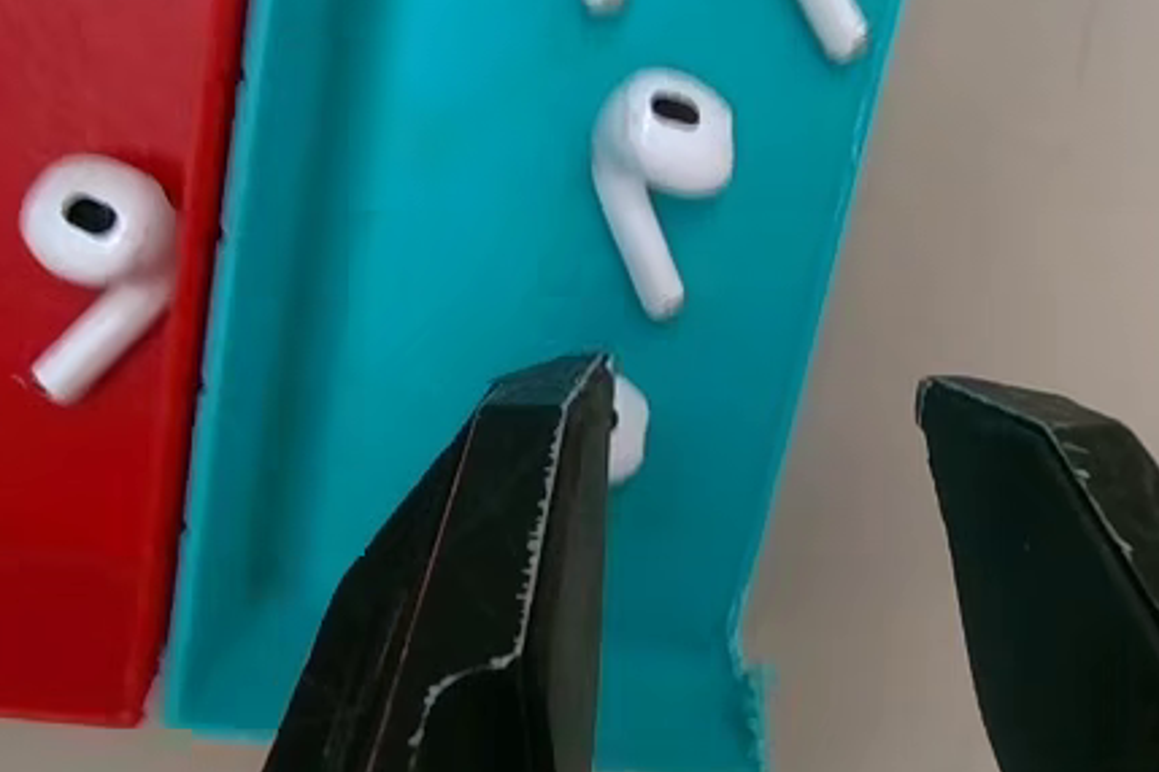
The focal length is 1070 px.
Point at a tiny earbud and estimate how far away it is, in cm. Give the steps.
Location: (95, 219)
Edge pixels: (91, 157), (110, 369)
Span in pixels = √((110 - 91)² + (369 - 157)²) = 213 px
True span ≈ 2.5 cm
Distance = focal length · true span / span in pixels = 1070 · 2.5 / 213 = 12.6 cm
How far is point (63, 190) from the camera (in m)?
0.117
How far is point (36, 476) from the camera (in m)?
0.133
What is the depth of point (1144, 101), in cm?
14.5
